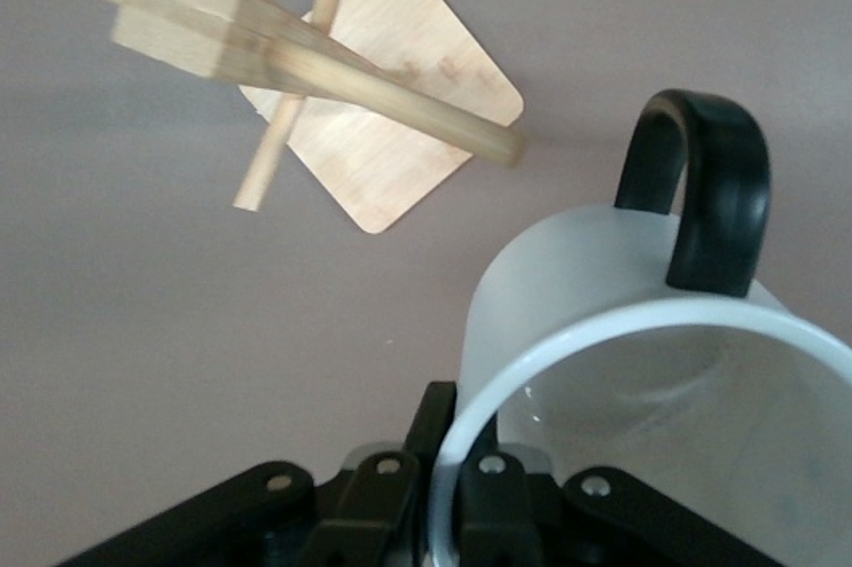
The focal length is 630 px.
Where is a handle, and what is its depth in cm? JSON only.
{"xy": [704, 129], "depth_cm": 11.7}
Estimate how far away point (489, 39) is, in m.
0.481
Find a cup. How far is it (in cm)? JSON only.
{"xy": [679, 378], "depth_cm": 19.6}
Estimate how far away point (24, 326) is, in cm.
49.5
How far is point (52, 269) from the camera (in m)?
0.491
